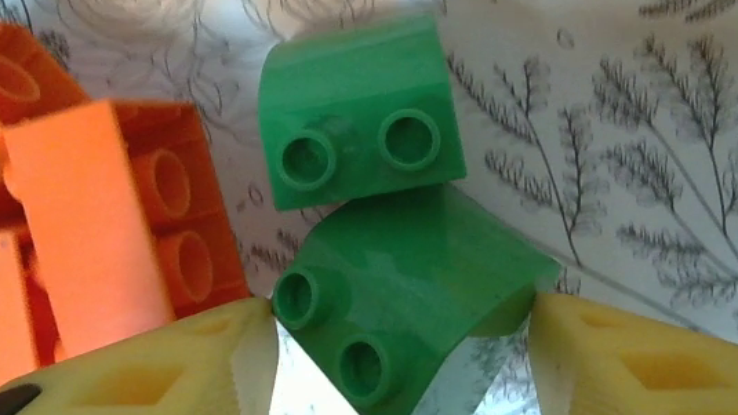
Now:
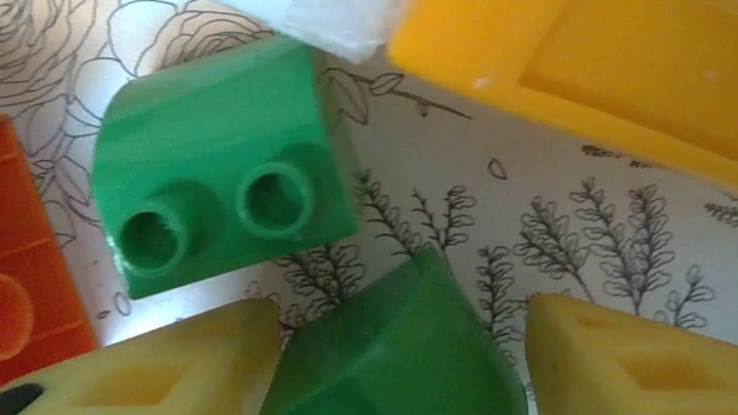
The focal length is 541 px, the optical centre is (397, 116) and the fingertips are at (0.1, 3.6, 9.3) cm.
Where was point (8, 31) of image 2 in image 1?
out of view
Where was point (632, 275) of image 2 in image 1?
[702, 119]
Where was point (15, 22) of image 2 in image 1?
out of view
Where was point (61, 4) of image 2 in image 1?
out of view
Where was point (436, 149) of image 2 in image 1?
[509, 28]
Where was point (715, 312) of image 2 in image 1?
out of view
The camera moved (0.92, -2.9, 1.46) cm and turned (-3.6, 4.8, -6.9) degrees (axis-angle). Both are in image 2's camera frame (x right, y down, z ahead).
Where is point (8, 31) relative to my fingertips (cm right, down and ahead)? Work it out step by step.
Match in image 1: out of view, so can't triangulate
Estimated depth ≈ 9.6 cm
Right of the camera = (x - centre x) * depth / focal length = (8 - 397) * 9.6 / 541 = -6.9 cm
Down from the camera = (y - centre y) * depth / focal length = (31 - 116) * 9.6 / 541 = -1.5 cm
From the fingertips = (right, down, depth) - fingertips = (-6.9, -1.5, 9.6) - (0.1, 3.6, 9.3) = (-7.0, -5.1, 0.3) cm
Between the fingers? no
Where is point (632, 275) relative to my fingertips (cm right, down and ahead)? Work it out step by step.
Match in image 1: (702, 119)
Lens distortion: small
With the camera's turn undone = (702, 119) rotated by (3.6, -4.8, 6.9) degrees = (644, 118)
Parallax in y = 118 - 275 = -157 px
Pixels from centre = 118 - 116 = 2 px
Depth = (focal length * move down - pixels from centre * move ahead) / parallax = (541 * (-2.9) - 2 * 1.46) / (-157) = (-1568.9 - 2.92) / (-157) = -1571.82 / (-157) = 10.0 cm
Right of the camera = (x - centre x) * depth / focal length = (632 - 397) * 10.0 / 541 = 4.3 cm
Down from the camera = (y - centre y) * depth / focal length = (275 - 116) * 10.0 / 541 = 2.9 cm
From the fingertips = (right, down, depth) - fingertips = (4.3, 2.9, 10.0) - (0.1, 3.6, 9.3) = (4.2, -0.7, 0.7) cm
Between the fingers? maybe
